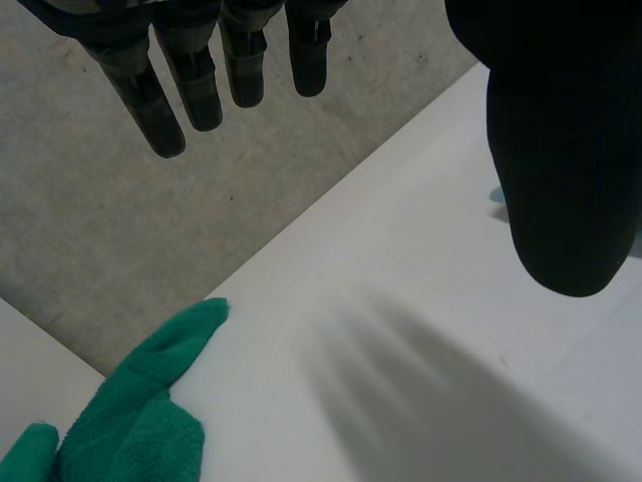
Need to know the nearer one: the point at (206, 135) or the point at (535, 395).
Answer:
point at (535, 395)
Need to know the nearer one: the point at (3, 175) or the point at (250, 342).
Answer:
point at (250, 342)
Need to know the nearer one: the point at (36, 182) or the point at (135, 331).
Answer:
point at (36, 182)
Based on this photo, what's the distance between the point at (250, 342) and the point at (3, 175)? Give it in inches. A rough figure will do. Digits only.
Answer:
18
Quick one: depth of the point at (147, 198)? Give it in inches. A rough figure will do. Digits only.
Answer:
25
I need the actual distance from the point at (147, 198) to the point at (535, 395), not the on-screen one. Give it in inches. A rough figure will do. Digits only.
Answer:
24
Roughly how far is the point at (206, 135) from the point at (135, 331) in the actual scene? Give it in inches. A rough figure will do. Digits only.
Answer:
14
